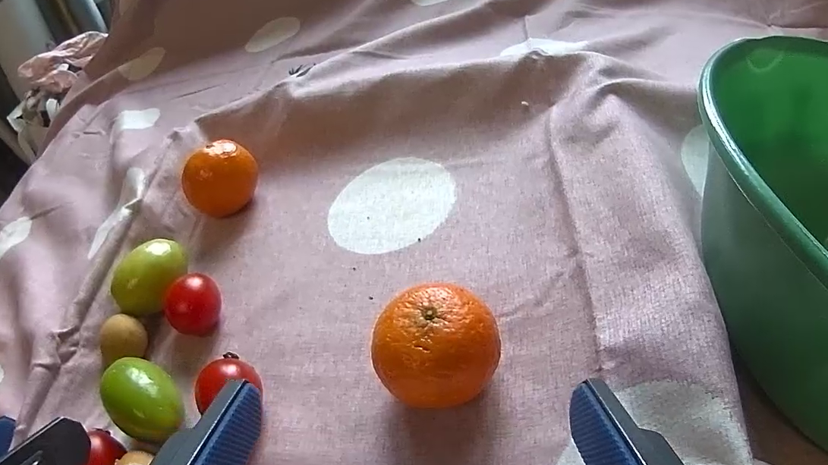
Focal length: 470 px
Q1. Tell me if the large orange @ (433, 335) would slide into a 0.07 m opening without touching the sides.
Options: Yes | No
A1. Yes

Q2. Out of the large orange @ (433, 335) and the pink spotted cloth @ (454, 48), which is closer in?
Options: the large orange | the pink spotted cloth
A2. the large orange

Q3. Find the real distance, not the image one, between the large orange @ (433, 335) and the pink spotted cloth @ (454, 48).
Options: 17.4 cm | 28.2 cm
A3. 28.2 cm

